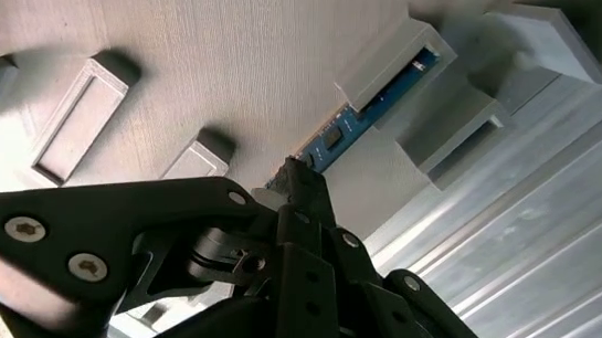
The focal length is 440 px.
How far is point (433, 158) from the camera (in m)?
0.158
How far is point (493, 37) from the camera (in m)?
0.160
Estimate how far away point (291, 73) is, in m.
0.168
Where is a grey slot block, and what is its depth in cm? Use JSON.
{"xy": [98, 90], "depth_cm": 16.2}
